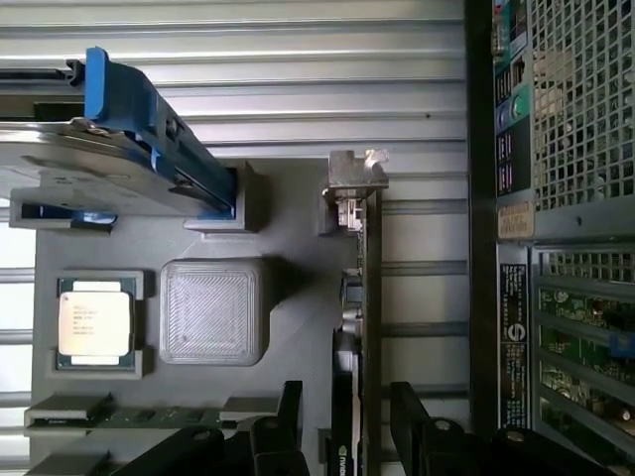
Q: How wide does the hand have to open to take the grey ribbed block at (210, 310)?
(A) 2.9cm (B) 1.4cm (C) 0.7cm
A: A
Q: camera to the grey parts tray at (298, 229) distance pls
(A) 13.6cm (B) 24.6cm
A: B
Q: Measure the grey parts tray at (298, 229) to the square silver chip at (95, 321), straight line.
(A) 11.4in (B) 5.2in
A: B
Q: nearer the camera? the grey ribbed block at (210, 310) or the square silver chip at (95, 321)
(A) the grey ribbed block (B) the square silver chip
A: A
